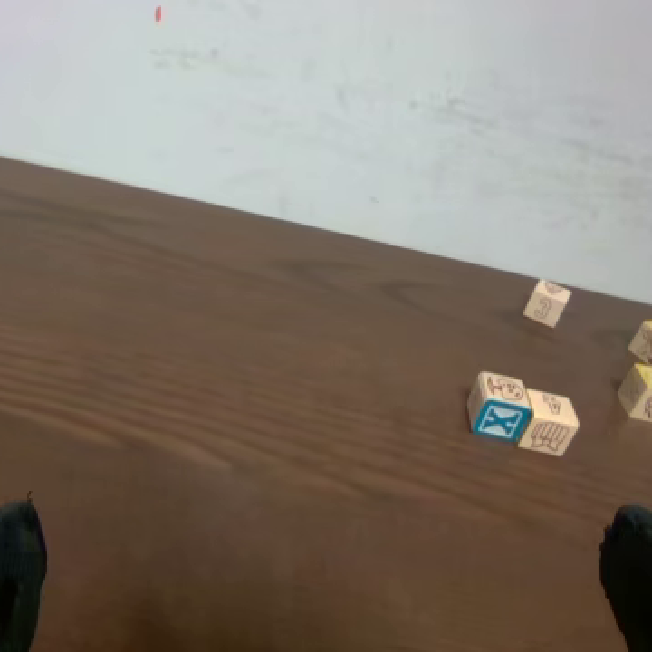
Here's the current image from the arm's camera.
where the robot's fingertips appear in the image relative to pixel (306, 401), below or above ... Below.
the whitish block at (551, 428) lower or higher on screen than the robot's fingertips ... Higher.
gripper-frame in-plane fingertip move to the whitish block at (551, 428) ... Right by 14.3 cm, down by 14.9 cm.
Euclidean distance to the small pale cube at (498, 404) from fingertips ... 29.9 cm.
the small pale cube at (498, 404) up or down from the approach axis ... Down.
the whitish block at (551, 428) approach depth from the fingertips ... 23.6 cm.
